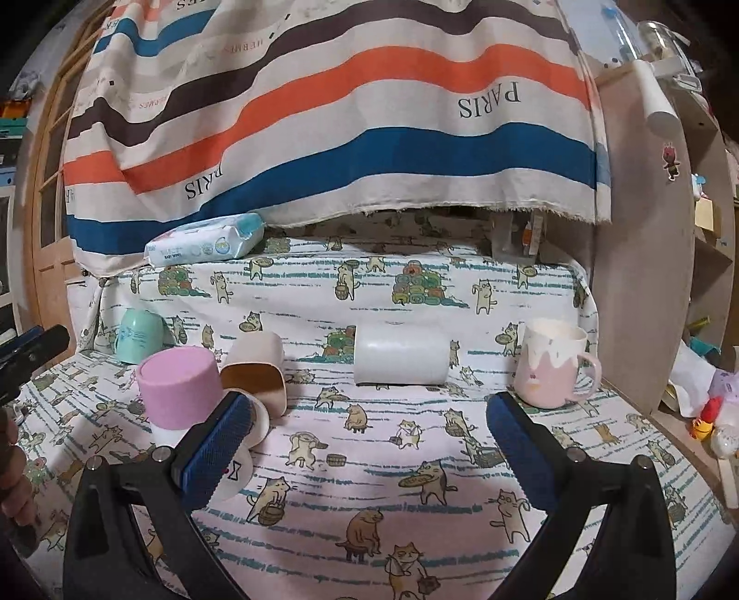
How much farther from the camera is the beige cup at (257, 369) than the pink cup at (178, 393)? 11.9 centimetres
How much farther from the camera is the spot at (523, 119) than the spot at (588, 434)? 3.9 centimetres
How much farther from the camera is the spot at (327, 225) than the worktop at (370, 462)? 30.4 centimetres
